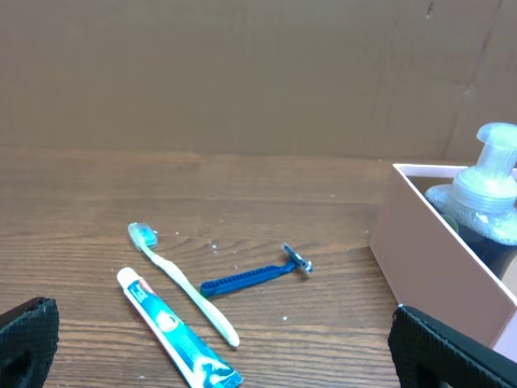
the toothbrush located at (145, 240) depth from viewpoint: 38.1 centimeters
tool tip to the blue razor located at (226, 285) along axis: 18.5 centimeters
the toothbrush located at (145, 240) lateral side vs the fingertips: left
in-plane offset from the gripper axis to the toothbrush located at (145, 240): left: 8.3 centimeters, then down: 14.0 centimeters
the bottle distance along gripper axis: 16.1 centimeters
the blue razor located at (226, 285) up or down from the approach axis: down
